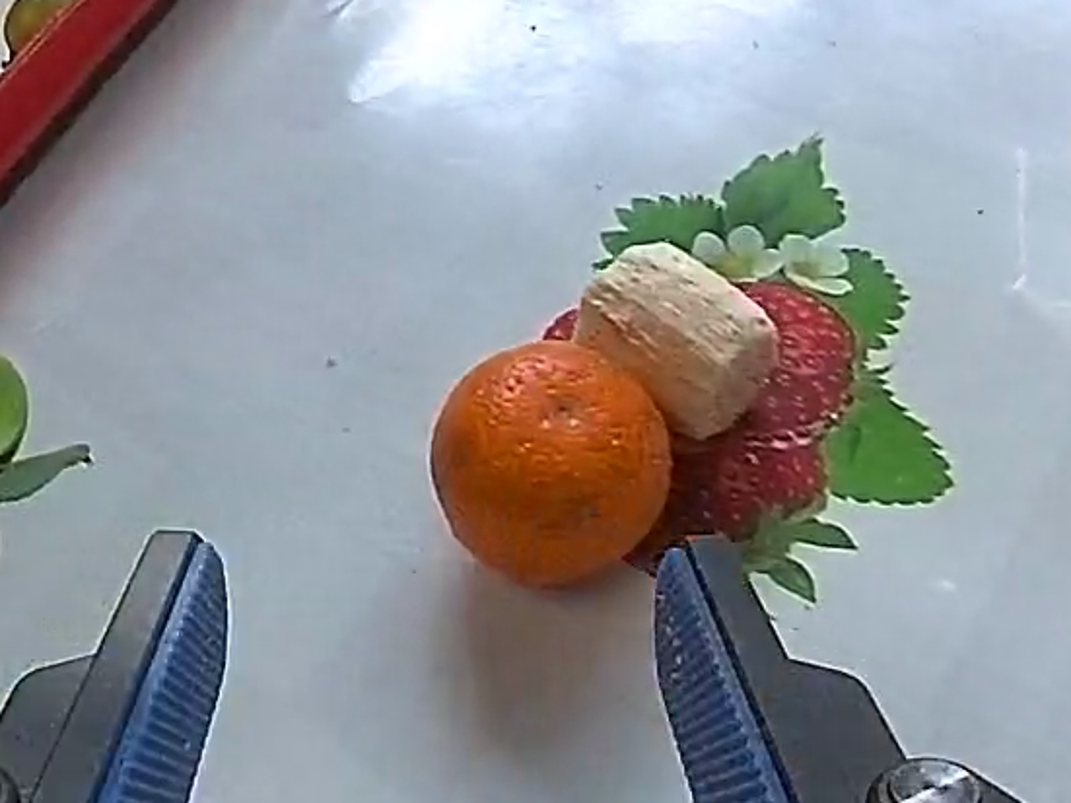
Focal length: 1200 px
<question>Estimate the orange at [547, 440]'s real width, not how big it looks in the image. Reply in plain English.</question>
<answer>The real width of the orange at [547, 440] is roughly 0.035m.</answer>
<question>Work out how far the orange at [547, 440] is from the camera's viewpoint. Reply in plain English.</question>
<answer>The distance from the camera to the orange at [547, 440] is 0.169m.</answer>
